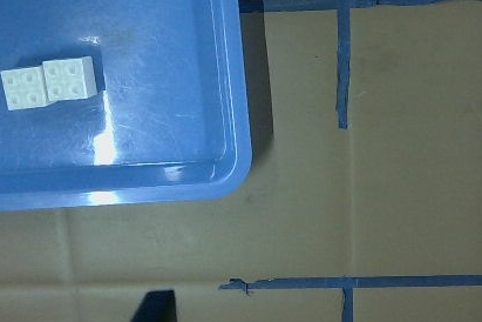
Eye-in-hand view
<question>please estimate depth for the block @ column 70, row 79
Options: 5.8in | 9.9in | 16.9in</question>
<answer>16.9in</answer>
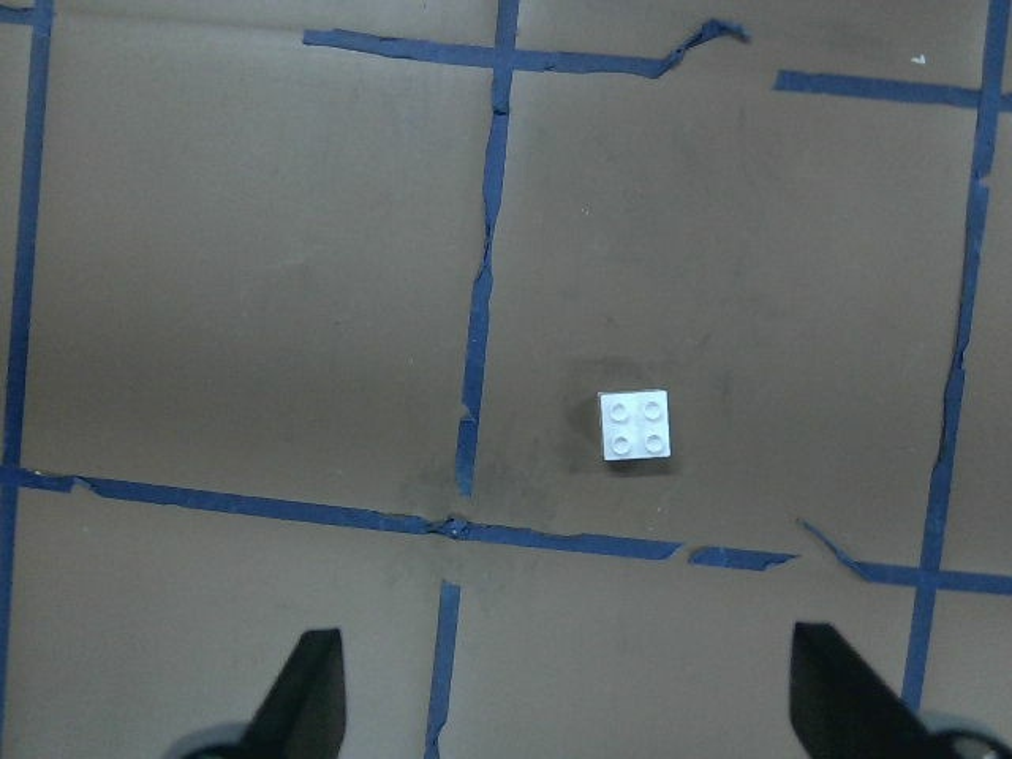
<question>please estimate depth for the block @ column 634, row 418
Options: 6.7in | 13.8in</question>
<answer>13.8in</answer>
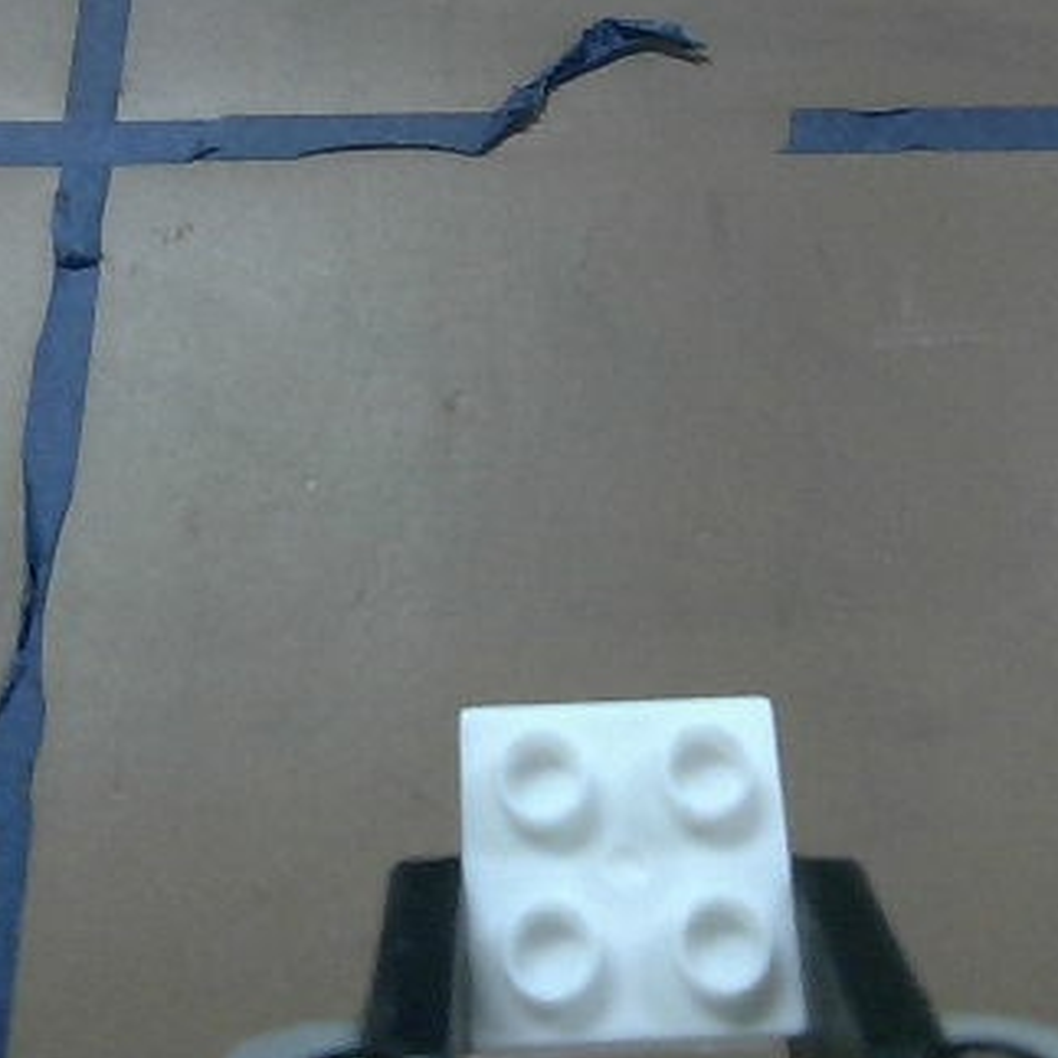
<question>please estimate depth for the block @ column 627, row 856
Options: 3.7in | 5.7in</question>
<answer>5.7in</answer>
